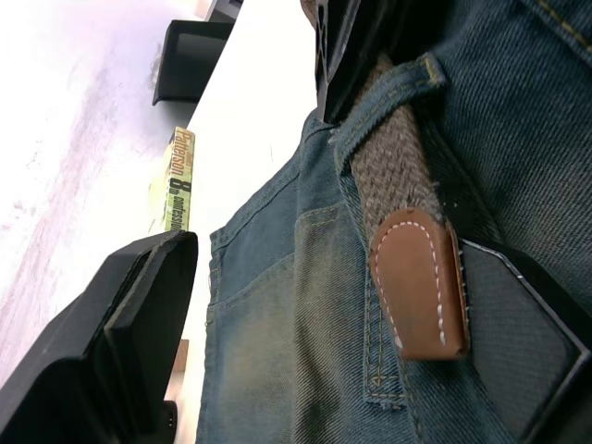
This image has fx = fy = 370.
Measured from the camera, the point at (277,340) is 218 mm away.
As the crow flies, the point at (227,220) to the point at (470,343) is 317 mm.
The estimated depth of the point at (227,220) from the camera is 379 mm.
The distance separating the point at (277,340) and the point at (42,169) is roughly 646 mm.
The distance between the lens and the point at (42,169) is 653 mm.
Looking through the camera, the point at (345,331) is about 164 mm away.
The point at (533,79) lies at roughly 95 mm from the camera.
